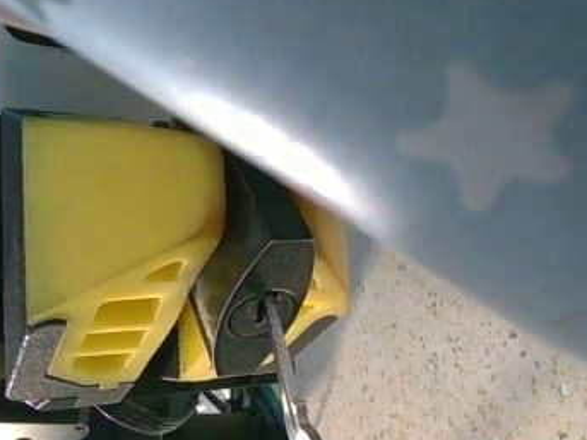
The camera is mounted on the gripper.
Q1. How far is the point at (31, 269) to the point at (53, 122) (cm)? Just the number.
A1. 2.4

Q2. How far is the point at (322, 377) to the point at (326, 220) (cm)? Just the number.
A2. 29.4

Q3. How far is the point at (103, 127) to the point at (415, 291) (cm)? Just the number.
A3. 20.4

Q4. Identify whichever of the point at (151, 295) and the point at (322, 377) lies farther from the camera.
A4. point at (322, 377)

Q5. Checking: how far is the point at (103, 127) from my camera right now (cm)? Just the number.
A5. 10.8

Q6. How far does the camera sit from the point at (31, 269) (cm)? Just the number.
A6. 10.7

Q7. camera distance: the point at (415, 291) less than the point at (326, 220)? Return a boolean.
A7. false

